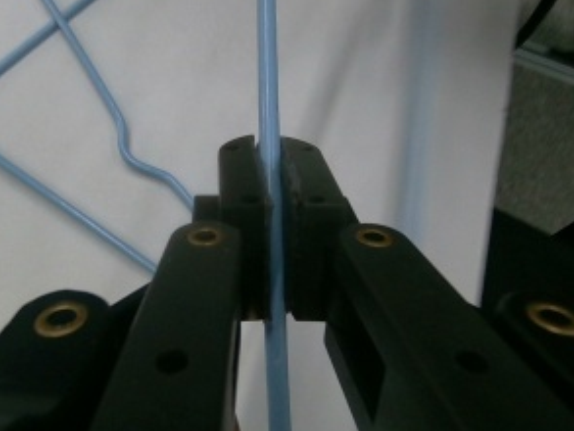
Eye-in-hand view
The point at column 285, row 241 has a depth from the camera of 9.7 cm.
The point at column 555, row 424 appears at a camera distance of 5.1 cm.
The picture puts the point at column 65, row 46 at a depth of 21.6 cm.
The distance of the point at column 529, row 57 from the point at column 126, row 32 is about 120.1 cm.
